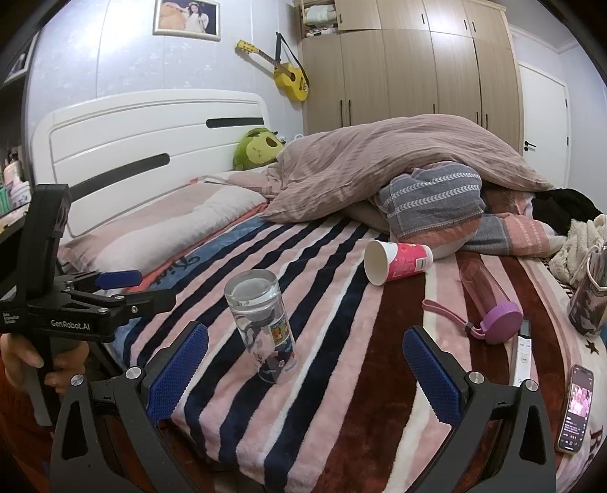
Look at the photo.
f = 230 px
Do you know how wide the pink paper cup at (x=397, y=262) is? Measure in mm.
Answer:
68
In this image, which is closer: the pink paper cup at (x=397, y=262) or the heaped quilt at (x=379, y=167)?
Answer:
pink paper cup
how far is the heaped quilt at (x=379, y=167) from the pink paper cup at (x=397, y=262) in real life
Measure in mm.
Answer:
308
